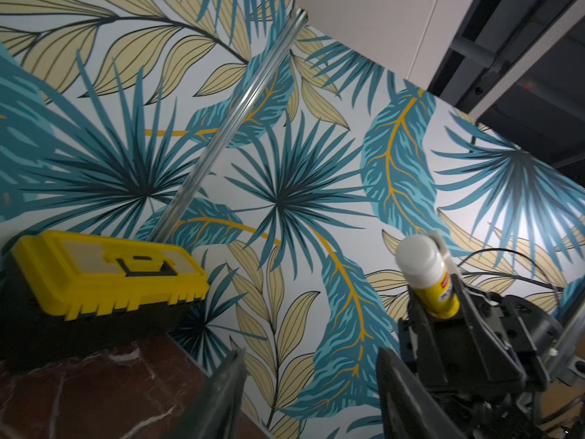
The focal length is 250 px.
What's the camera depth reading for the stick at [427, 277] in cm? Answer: Judging by eye, the stick at [427, 277] is 13.9 cm from the camera.
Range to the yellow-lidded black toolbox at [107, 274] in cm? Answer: The yellow-lidded black toolbox at [107, 274] has a depth from the camera of 48.4 cm.
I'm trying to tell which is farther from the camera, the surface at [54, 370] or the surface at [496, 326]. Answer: Checking the surface at [54, 370] against the surface at [496, 326], the farther from the camera turns out to be the surface at [54, 370].
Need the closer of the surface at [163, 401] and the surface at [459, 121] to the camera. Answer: The surface at [163, 401] and the surface at [459, 121] differ in depth, and the closer of them is the surface at [163, 401].
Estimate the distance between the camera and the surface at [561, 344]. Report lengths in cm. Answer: The distance from the camera to the surface at [561, 344] is 54.0 cm.
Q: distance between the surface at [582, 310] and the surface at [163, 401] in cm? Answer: The distance separating the surface at [582, 310] and the surface at [163, 401] is roughly 97.2 cm.
